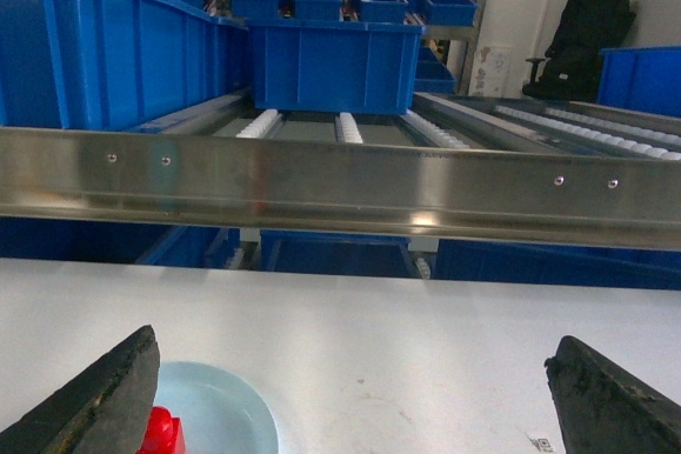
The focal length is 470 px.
Operator: Figure out whether the red block lies left or right of the hand.
Robot: left
Operator: Along the approach axis only, how far from the fingertips to the pale bluish plate (m)? Round it.
Robot: 0.17 m
Operator: Do I correct left or right to get aligned with the pale bluish plate?
Robot: left
Operator: My hand camera: how far up or down to the pale bluish plate from my aim (m)? Round it.
Robot: 0.26 m down
